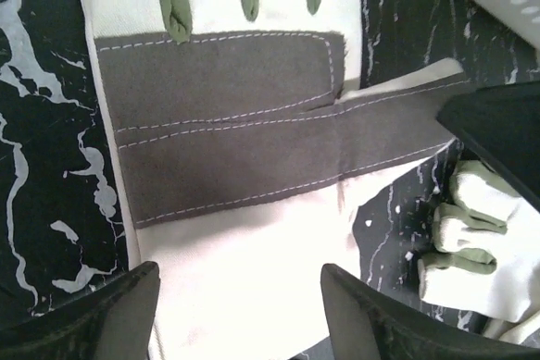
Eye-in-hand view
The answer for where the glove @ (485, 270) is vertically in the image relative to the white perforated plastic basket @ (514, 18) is down.
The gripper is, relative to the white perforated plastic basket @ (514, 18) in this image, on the left.
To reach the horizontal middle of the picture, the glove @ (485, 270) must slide left.
